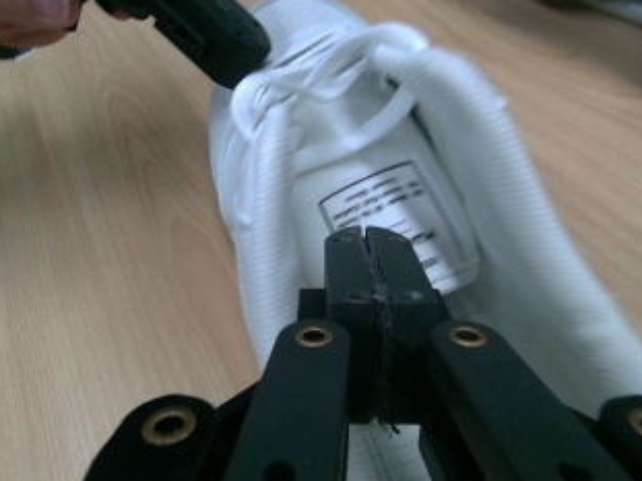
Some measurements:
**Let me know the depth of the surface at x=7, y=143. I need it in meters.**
about 0.329 m

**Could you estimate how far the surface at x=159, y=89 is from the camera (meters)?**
about 0.316 m

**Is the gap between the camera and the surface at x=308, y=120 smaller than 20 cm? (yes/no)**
yes

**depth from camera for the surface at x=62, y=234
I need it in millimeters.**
about 262 mm

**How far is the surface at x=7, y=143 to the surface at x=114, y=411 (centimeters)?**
about 24.4 cm

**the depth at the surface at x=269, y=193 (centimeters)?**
about 11.9 cm

